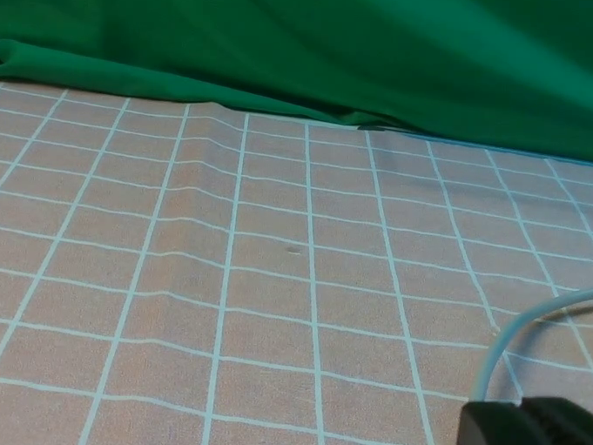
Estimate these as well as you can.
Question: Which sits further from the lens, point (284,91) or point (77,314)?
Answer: Point (284,91)

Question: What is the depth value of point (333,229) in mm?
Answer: 500mm

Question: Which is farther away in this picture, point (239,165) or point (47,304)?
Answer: Point (239,165)

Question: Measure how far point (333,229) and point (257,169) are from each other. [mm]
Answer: 87mm

